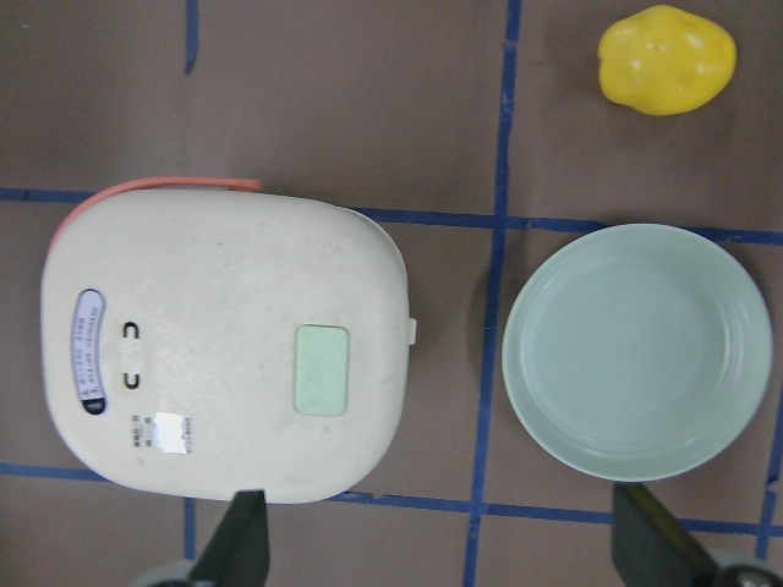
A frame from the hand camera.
(1) Hey, how wide's the green button at <322, 345>? Tell me briefly.
Solution: About 2.4 centimeters, judging by the image.
(2) Estimate the physical length of the green button at <322, 345> from the picture. Answer in a sentence.
Solution: That's around 4.4 centimeters.
